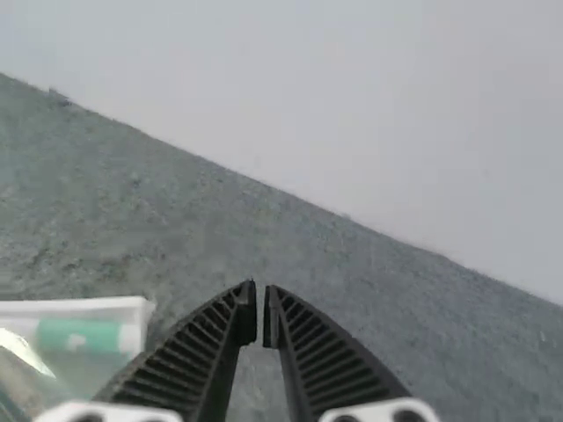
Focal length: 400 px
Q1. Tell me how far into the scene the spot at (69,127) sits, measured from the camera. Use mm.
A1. 456 mm

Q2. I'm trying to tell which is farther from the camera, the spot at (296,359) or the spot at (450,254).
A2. The spot at (450,254)

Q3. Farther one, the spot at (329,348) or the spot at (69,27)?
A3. The spot at (69,27)

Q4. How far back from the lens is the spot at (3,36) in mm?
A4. 468 mm

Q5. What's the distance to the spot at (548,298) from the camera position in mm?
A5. 419 mm

